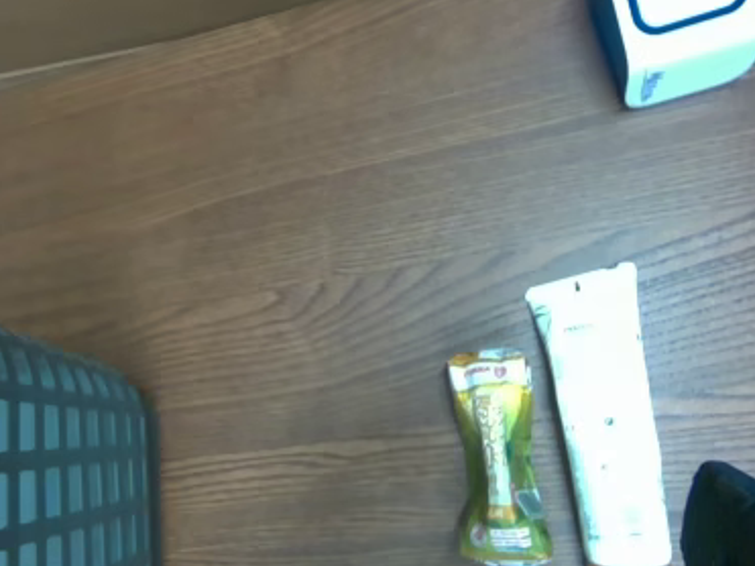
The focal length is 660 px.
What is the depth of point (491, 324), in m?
0.486
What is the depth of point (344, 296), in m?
0.520
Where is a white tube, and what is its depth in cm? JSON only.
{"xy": [583, 306], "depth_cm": 44.6}
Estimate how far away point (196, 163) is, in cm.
58.3
